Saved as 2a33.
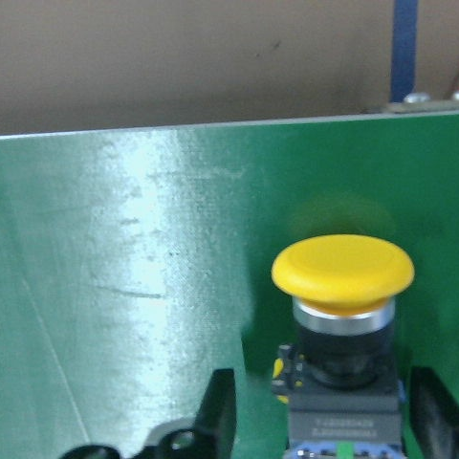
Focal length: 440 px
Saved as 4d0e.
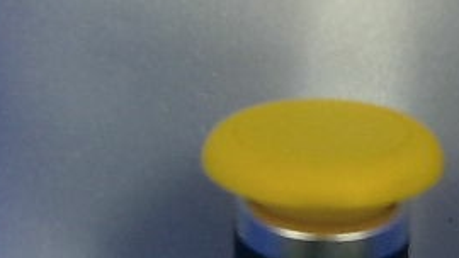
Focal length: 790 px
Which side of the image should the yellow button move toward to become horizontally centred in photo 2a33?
left

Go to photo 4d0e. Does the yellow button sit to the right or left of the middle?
right

